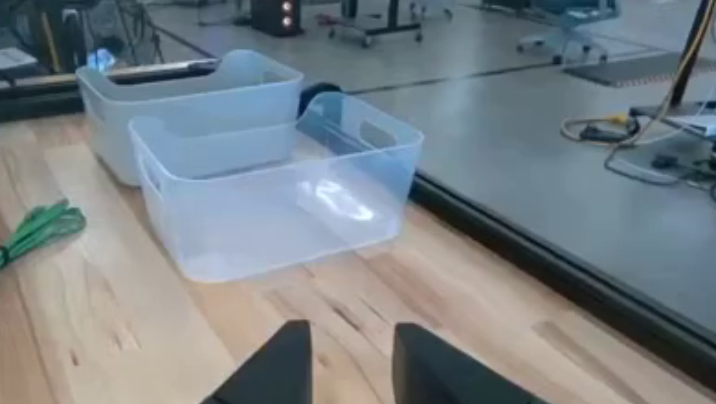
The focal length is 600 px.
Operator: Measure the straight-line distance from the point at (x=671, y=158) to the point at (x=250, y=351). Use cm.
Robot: 324.4 cm
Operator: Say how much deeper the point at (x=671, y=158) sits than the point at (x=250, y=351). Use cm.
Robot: 280.0 cm
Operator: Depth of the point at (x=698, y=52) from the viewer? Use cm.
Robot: 336.0 cm
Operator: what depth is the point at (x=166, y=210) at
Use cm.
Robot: 39.0 cm
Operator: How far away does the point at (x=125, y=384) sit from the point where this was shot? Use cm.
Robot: 30.8 cm
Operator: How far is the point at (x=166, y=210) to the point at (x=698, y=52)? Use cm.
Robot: 361.3 cm
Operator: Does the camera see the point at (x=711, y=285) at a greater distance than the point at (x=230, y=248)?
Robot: Yes
